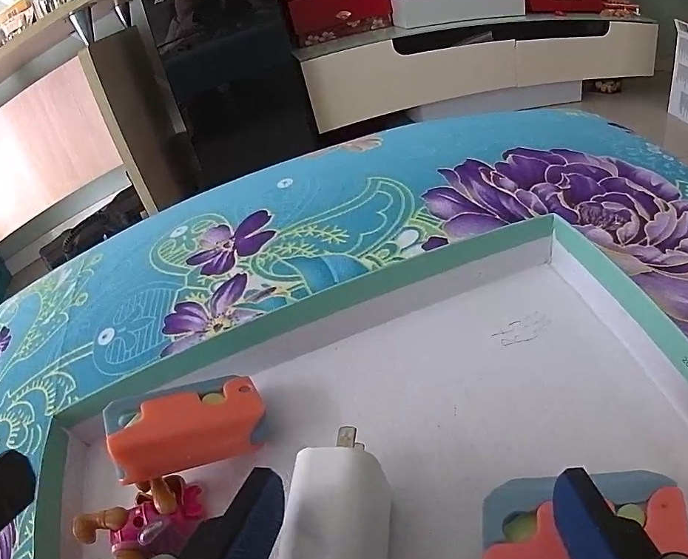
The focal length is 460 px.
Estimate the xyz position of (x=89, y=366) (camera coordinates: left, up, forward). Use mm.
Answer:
(174, -50, 269)

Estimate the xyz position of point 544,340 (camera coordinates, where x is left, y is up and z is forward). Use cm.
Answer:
(-9.1, -2.6, 19.0)

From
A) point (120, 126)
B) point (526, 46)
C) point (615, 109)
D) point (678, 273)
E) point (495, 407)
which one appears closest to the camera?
point (495, 407)

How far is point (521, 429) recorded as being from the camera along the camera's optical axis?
0.530 ft

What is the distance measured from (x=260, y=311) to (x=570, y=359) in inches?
6.62

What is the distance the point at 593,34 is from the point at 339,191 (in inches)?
58.10

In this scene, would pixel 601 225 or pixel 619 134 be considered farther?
pixel 619 134

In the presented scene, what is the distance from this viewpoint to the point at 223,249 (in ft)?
1.027

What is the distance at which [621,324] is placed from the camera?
0.177 meters

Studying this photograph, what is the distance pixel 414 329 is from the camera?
8.47 inches

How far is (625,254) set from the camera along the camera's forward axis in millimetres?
217

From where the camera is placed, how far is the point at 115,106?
2.745 feet

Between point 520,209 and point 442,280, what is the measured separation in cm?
8.9

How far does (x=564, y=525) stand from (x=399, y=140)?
328 mm

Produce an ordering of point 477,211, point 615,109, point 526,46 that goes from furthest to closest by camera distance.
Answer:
point 615,109, point 526,46, point 477,211

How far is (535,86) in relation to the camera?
135.3 centimetres

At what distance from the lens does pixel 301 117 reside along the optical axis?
1207 millimetres

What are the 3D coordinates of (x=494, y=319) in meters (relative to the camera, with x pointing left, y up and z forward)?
(-0.071, -0.018, 0.207)

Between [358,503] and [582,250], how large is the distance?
157mm

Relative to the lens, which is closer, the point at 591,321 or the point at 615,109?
the point at 591,321

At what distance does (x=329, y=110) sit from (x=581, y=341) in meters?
1.181

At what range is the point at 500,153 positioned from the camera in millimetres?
321

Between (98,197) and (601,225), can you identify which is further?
(98,197)
